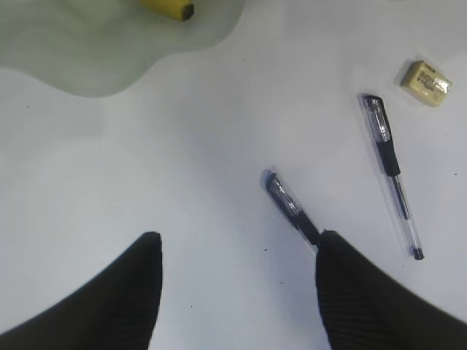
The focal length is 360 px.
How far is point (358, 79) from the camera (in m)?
0.27
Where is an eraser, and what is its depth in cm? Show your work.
Pixel: (425, 82)
Edges: (407, 69), (444, 97)
Apparent span = √((444 - 407)² + (97 - 69)²) = 46 px
Physical span ≈ 3.6 cm
Distance = focal length · physical span / apparent span = 360 · 3.6 / 46 = 28.2 cm
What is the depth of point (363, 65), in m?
0.27
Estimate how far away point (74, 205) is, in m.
0.24
